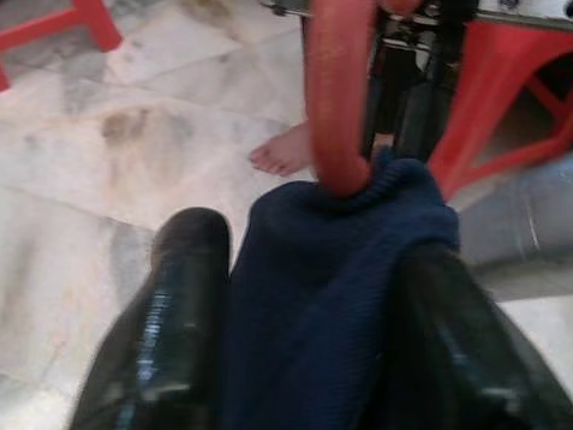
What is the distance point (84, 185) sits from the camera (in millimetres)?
905

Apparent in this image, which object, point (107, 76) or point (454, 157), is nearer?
point (454, 157)

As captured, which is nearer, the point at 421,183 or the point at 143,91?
the point at 421,183

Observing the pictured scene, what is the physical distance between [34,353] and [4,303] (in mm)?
107

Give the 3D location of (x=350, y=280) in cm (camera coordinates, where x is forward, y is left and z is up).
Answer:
(8.2, -1.0, -1.1)

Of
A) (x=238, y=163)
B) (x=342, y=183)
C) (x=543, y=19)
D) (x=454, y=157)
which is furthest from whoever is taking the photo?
(x=238, y=163)

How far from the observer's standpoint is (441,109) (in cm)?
22.5

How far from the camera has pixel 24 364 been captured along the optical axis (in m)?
0.767

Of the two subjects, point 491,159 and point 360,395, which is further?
point 491,159

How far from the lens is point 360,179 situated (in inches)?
3.18

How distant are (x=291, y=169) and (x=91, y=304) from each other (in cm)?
44.0

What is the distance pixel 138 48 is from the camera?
1071 mm

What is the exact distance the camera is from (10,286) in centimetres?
81.6

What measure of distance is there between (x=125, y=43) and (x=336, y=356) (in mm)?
1139

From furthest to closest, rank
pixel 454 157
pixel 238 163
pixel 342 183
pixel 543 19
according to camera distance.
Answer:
1. pixel 238 163
2. pixel 454 157
3. pixel 543 19
4. pixel 342 183

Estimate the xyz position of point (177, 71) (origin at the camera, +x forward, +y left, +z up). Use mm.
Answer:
(1050, 244, 319)

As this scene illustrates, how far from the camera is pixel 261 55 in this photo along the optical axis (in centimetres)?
108.9

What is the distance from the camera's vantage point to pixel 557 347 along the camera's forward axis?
0.800 metres

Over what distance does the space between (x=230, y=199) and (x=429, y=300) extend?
0.866 m

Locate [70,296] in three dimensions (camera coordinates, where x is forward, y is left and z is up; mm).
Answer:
(818, 372, -140)

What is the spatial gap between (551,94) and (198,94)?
681 millimetres

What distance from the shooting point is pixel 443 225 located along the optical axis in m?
0.084

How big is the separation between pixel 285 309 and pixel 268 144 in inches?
35.03
